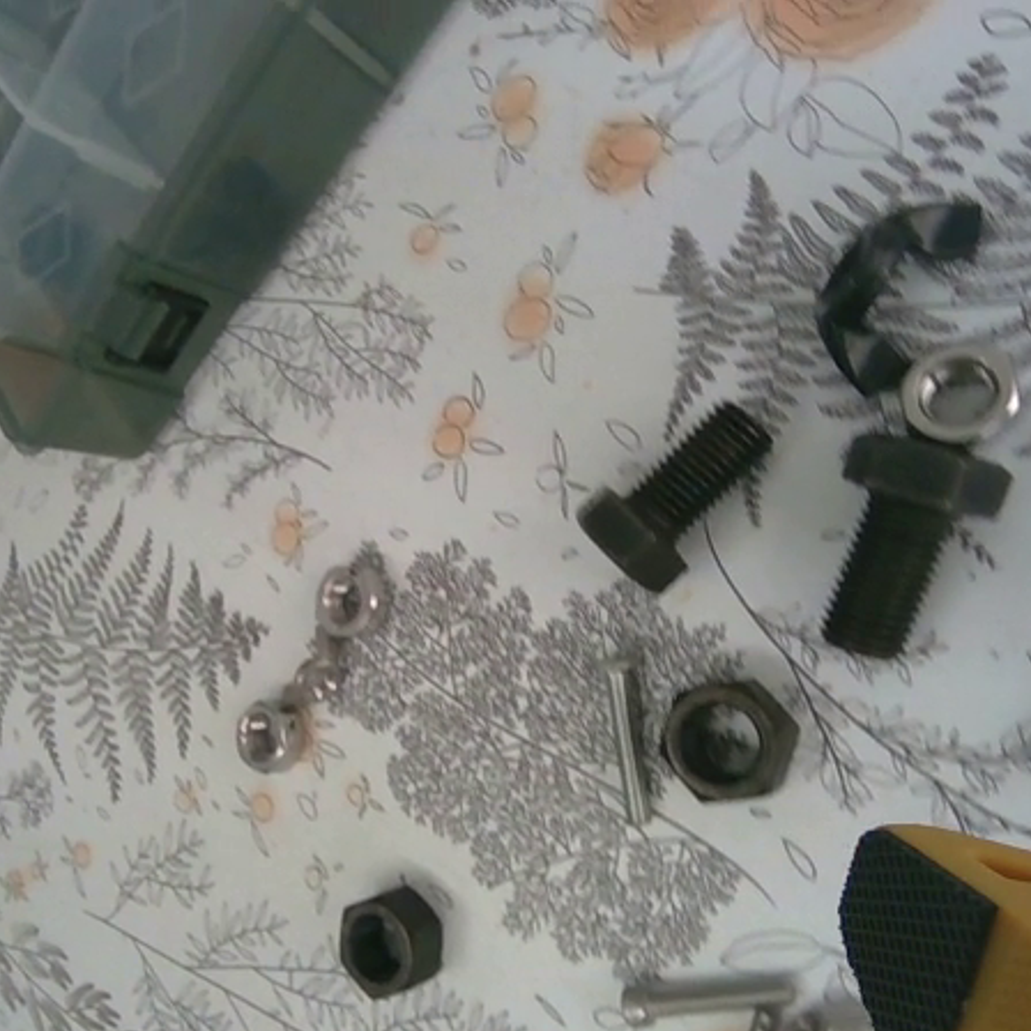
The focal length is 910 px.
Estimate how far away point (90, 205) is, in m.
0.297
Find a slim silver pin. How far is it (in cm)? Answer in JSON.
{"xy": [627, 730], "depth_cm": 20.0}
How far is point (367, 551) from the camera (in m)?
0.253
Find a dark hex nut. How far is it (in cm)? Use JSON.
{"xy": [730, 742], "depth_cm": 19.2}
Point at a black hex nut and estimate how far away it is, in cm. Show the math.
Pixel: (394, 935)
Edge pixels: (342, 963), (441, 920)
Size in the image = sqrt((441 - 342)^2 + (963 - 920)^2) = 108 px
Physical size: about 2.8 cm
Distance = focal length * physical size / size in the image = 910 * 2.8 / 108 = 23.6 cm
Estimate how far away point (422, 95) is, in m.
0.256
